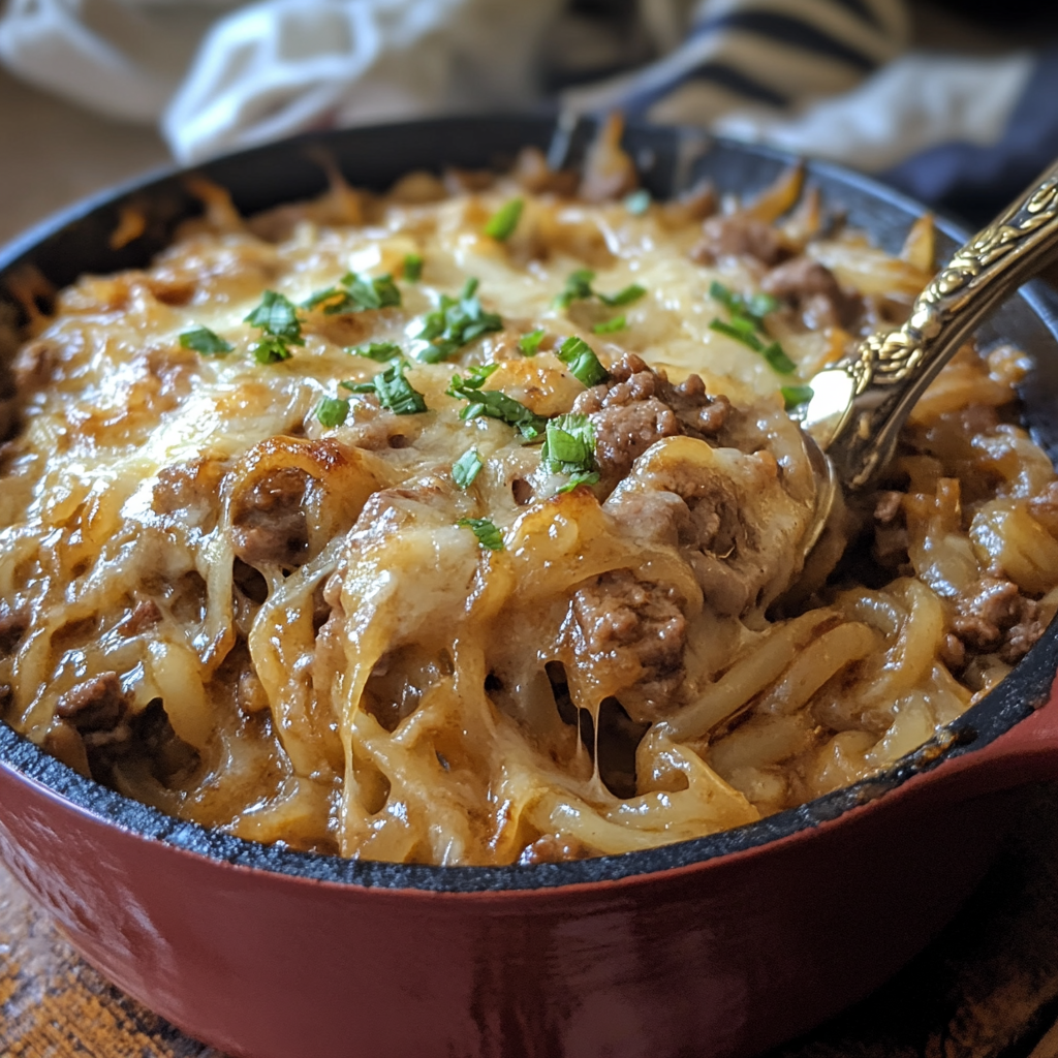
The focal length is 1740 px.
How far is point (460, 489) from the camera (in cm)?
32.0
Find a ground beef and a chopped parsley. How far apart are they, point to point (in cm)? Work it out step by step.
Ground beef: at (635, 636), depth ≈ 30.1 cm
Chopped parsley: at (494, 404), depth ≈ 33.3 cm
Difference in the image plane ≈ 5.0 cm
Depth difference = 33.3 - 30.1 = 3.2 cm
Distance = √(difference in the image plane² + depth difference²) = √(5.0² + 3.2²) = 5.9 cm
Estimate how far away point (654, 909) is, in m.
0.268
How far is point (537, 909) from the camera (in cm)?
26.4
